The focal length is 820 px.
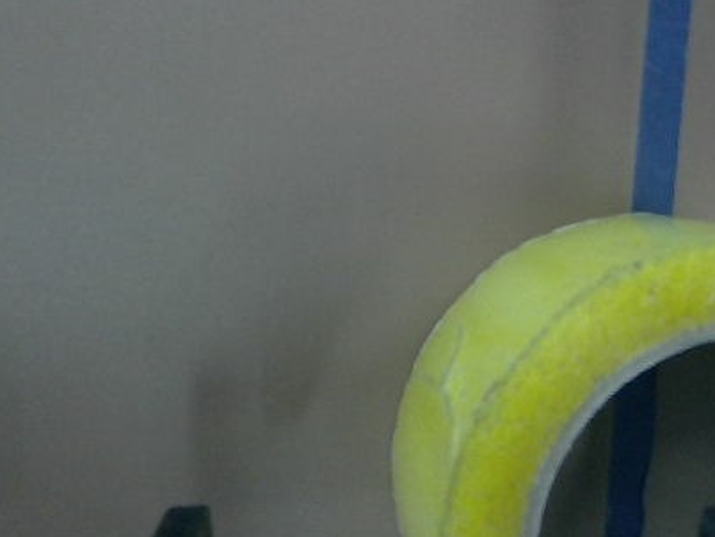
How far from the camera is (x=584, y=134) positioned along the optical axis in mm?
182

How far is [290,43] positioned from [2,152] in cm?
6.4

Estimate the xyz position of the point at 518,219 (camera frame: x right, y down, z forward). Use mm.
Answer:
(36, -11, 183)

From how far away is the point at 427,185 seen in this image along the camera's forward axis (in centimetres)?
18.1

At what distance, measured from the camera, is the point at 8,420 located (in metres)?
0.18

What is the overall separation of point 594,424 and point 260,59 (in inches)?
4.38

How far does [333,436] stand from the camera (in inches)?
7.31

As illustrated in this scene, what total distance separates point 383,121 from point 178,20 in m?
0.05

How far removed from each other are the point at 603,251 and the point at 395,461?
2.56 inches

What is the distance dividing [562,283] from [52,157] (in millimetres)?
107

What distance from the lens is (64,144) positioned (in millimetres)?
173

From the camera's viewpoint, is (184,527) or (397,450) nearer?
(184,527)

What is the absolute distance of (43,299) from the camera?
177 mm

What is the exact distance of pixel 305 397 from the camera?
0.604 feet

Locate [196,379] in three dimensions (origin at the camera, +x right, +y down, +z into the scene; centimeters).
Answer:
(-3.5, 2.4, 18.1)

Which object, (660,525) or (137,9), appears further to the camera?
(660,525)

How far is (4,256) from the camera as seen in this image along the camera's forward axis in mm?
175

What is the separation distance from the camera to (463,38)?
177 millimetres

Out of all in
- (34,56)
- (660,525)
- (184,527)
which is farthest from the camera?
(660,525)

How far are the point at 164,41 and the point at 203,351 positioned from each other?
2.61 inches

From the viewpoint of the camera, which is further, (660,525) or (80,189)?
(660,525)

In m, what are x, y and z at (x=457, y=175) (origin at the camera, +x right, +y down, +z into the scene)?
(0.022, -0.021, 0.181)

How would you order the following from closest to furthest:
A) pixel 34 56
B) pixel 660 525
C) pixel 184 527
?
pixel 184 527
pixel 34 56
pixel 660 525
